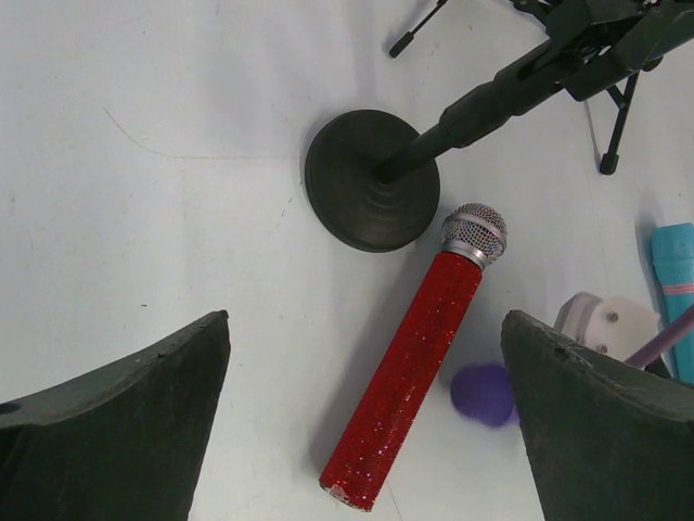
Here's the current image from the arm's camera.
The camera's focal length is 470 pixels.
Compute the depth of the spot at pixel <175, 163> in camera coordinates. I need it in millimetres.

308 mm

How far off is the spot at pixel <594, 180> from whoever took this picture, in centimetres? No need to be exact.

46 cm

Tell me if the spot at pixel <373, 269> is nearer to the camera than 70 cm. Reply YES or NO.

YES

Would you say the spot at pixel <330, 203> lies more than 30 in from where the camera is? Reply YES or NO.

NO

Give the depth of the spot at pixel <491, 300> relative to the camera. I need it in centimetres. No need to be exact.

39 cm

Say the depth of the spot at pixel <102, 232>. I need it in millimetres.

286 mm

